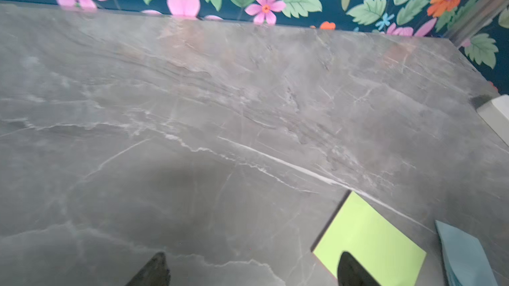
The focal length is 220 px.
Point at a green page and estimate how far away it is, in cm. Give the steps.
Location: (359, 233)
Opposite edges: (330, 225), (416, 280)
Size in pixels = √((416 - 330)² + (280 - 225)²) = 102 px
Actual size ≈ 8.8 cm
Depth = focal length · actual size / size in pixels = 220 · 8.8 / 102 = 19.0 cm
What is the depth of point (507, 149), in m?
0.341
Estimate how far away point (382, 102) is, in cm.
31.9
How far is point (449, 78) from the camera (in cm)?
41.1
